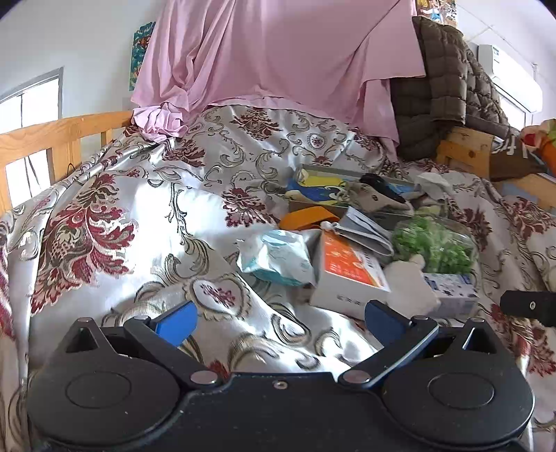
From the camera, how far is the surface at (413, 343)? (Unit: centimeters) Its depth is about 7 centimeters.
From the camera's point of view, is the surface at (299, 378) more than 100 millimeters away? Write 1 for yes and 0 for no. 0
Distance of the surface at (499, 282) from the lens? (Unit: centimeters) It's about 31 centimeters away.
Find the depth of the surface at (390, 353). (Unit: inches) 3 inches from the camera.
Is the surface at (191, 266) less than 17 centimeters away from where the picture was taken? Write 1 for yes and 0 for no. 0
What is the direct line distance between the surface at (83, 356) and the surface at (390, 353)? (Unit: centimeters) Around 9 centimeters.
